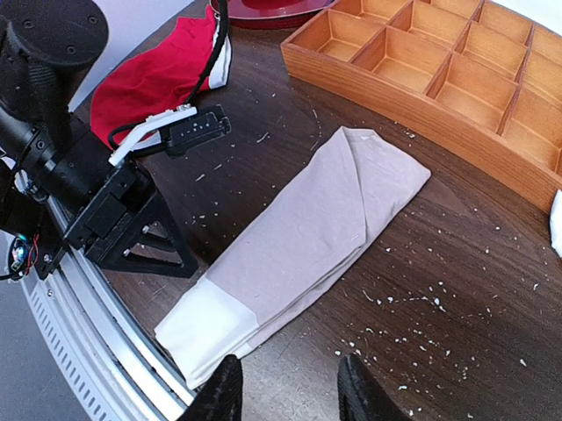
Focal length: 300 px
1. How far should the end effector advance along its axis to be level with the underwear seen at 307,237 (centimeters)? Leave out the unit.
15.6
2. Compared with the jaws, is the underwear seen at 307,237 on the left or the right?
right
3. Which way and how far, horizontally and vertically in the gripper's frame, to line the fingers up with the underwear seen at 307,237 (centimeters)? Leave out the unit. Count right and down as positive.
[1.7, 3.4]
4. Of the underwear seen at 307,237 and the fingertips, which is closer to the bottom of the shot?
the fingertips
